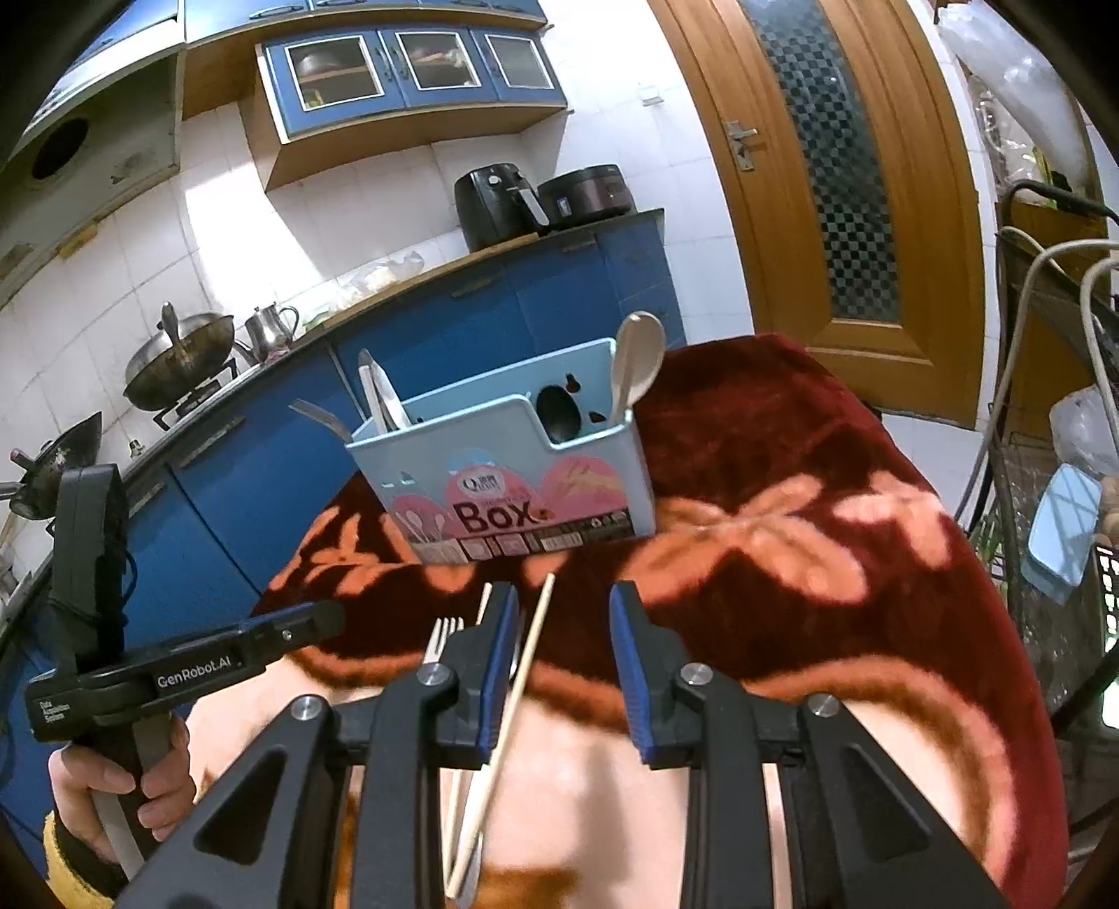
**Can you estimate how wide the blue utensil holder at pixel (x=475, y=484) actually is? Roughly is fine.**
127 mm.

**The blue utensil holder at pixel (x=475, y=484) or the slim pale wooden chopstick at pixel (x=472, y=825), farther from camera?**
The blue utensil holder.

